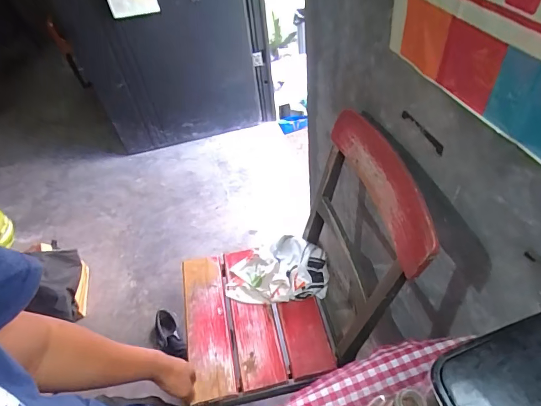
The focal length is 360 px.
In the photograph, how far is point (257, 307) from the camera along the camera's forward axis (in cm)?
100.5

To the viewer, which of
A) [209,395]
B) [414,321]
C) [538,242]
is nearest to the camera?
[538,242]

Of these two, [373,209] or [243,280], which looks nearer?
[373,209]

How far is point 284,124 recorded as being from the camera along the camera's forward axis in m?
2.275

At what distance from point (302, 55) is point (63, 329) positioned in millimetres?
2481

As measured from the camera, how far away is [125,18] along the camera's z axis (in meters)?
1.600

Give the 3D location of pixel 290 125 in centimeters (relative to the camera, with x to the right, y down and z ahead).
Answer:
(12.5, -48.4, 228.2)

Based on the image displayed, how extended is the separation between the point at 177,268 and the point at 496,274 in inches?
50.67

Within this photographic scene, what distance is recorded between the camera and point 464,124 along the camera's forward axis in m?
0.544

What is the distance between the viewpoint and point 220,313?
1015 mm

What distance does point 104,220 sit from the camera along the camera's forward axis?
1805 millimetres

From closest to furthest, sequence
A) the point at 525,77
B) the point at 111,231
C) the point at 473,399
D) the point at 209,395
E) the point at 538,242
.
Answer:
the point at 473,399
the point at 525,77
the point at 538,242
the point at 209,395
the point at 111,231

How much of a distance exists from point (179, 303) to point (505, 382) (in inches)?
49.66

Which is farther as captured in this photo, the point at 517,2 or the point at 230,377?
the point at 230,377

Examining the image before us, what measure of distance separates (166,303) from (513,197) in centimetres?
131.4

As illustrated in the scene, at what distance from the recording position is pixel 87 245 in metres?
1.791

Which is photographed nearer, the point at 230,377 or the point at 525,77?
the point at 525,77

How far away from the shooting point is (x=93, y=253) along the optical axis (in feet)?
5.716

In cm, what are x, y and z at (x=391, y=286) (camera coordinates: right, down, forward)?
(23.4, 16.1, 69.5)

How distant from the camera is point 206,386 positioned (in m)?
0.898

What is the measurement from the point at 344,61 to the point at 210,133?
1239mm

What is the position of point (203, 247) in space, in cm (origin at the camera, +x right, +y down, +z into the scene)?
(-31.7, 21.1, 173.1)

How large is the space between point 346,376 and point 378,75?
21.85 inches
